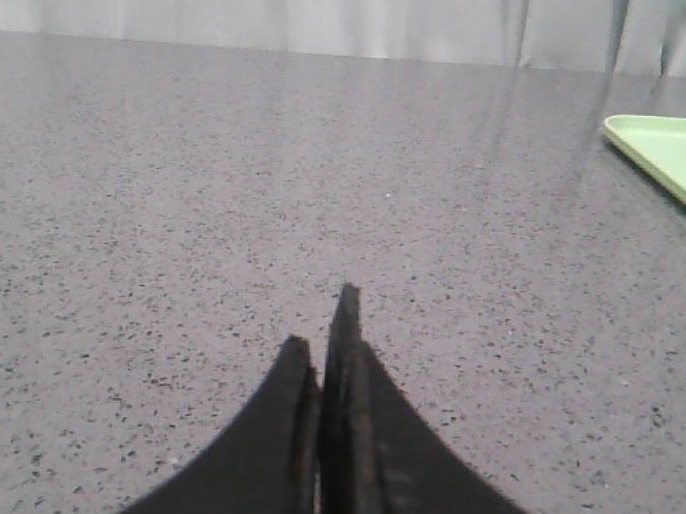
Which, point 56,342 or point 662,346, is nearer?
point 56,342

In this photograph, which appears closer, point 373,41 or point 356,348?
point 356,348

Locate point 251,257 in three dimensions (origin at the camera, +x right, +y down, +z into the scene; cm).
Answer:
(-4.3, 0.0, 31.5)

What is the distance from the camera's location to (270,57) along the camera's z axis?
70.4 cm

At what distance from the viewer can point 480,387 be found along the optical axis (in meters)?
0.24

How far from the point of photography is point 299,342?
0.398 feet

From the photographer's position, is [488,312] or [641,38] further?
[641,38]

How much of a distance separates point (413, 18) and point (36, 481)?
64.5cm

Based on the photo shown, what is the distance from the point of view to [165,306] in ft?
0.89

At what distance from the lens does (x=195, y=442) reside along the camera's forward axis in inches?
8.17

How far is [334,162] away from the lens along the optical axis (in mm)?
437

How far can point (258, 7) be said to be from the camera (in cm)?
71.4

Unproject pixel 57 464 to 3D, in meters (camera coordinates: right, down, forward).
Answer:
(-0.083, 0.060, 0.196)

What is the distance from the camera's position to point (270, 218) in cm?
35.2

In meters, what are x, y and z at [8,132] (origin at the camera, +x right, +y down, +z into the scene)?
(-0.220, -0.082, 0.438)

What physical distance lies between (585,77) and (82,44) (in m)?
0.54

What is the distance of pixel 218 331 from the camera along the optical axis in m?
0.26

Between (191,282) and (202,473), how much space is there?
0.727ft

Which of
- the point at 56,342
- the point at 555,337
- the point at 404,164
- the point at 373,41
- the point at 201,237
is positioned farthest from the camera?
the point at 373,41

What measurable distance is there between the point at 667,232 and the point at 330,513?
1.101 ft

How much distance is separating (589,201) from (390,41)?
0.40 m

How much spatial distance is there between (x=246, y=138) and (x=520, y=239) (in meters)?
0.21

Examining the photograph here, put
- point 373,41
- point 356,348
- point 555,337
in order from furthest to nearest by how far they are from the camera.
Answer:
1. point 373,41
2. point 555,337
3. point 356,348
